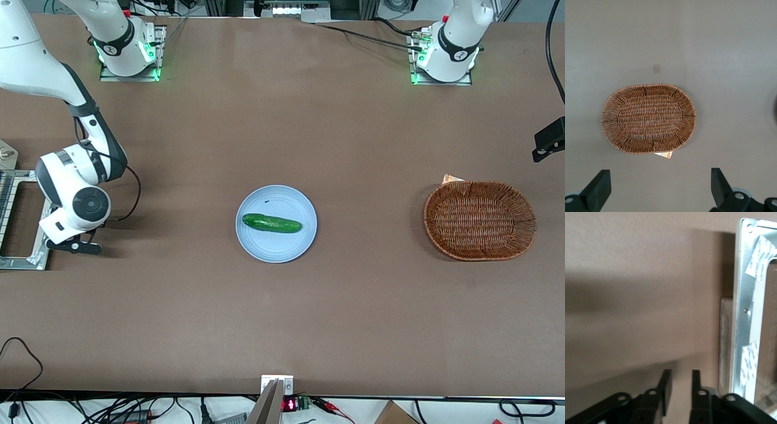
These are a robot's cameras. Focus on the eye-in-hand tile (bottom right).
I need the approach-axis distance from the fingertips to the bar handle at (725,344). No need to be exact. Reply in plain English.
Along where the gripper points, the separation between its tips and the bar handle at (725,344) is 5 centimeters.

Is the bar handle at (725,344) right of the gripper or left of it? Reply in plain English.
In the photo, the bar handle at (725,344) is found to the right of the gripper.

